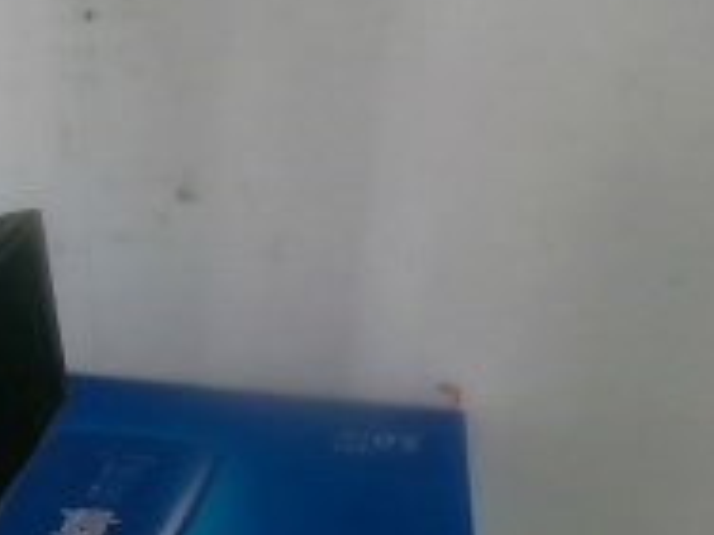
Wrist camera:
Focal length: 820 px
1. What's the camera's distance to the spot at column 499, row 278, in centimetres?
33 cm
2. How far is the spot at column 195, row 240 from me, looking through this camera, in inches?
13 in
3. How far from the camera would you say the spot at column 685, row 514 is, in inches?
14 in
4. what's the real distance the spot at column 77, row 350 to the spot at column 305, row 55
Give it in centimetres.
16 cm
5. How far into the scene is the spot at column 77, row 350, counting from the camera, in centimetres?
35 cm
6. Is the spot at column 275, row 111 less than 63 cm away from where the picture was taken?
yes
